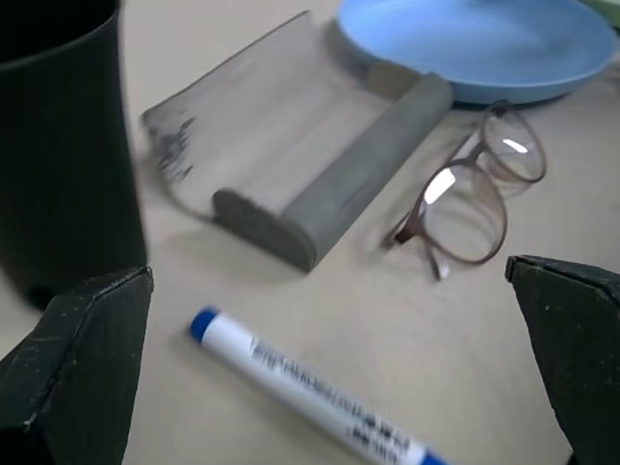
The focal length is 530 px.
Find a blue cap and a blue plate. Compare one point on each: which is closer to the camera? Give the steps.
Blue cap: at (202, 320), depth ≈ 19.9 cm
Blue plate: at (514, 42), depth ≈ 38.4 cm
Compare the depths: 19.9 < 38.4
Closer: blue cap
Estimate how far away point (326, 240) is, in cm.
22.6
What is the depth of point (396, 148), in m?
0.263
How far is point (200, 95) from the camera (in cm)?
25.9
